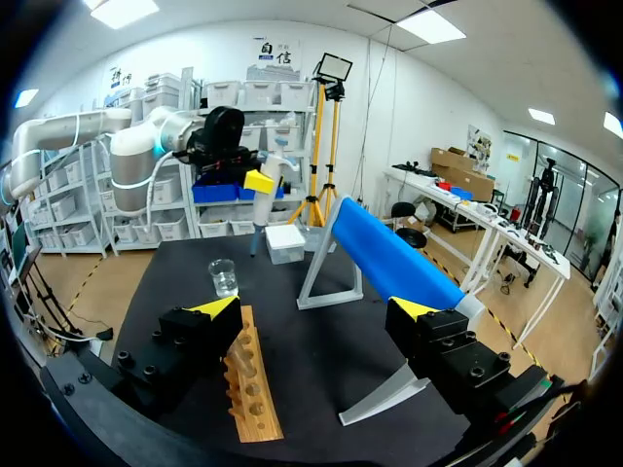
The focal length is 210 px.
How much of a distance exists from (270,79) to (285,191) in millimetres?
1299

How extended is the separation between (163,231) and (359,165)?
2441 mm

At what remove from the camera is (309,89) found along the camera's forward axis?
1.515 metres

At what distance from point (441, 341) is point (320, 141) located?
2.402 m

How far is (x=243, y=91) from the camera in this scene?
60.72 inches

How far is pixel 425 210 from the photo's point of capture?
2.482 m

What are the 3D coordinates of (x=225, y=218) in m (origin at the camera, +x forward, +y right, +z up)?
(2.006, -0.944, 0.090)

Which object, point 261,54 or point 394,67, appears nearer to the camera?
point 261,54

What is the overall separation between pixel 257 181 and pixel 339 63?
5.319 ft

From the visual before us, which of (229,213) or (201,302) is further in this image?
(229,213)

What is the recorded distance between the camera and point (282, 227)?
2.233ft

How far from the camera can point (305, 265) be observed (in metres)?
0.612

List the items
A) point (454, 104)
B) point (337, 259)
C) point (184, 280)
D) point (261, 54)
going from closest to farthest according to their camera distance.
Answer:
point (184, 280)
point (337, 259)
point (261, 54)
point (454, 104)

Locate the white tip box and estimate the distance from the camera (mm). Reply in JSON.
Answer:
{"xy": [287, 244], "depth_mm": 592}

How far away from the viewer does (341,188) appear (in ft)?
8.593

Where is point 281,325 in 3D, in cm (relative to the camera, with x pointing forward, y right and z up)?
(40.6, -7.3, -21.4)

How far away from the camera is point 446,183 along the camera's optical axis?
1800 millimetres

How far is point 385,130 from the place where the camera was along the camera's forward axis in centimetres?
246.1
